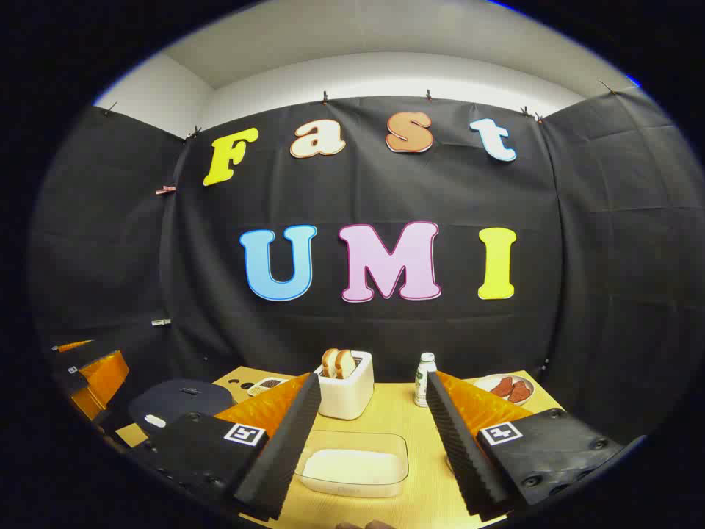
The spot at (269, 291) is more remote from the camera than the spot at (363, 425) by 37.2 centimeters.
The nearer to the camera, of the spot at (298, 196) and the spot at (358, 412), is the spot at (358, 412).
From the viewpoint of this photo, the spot at (305, 314) is 88.3 centimeters away.
The estimated depth of the spot at (504, 239) from the camera is 83.3 centimeters.
The estimated depth of the spot at (528, 137) from the camera is 82.3 centimeters.
The vector from the spot at (528, 137) to the spot at (298, 196) has a length of 124.6 centimeters.
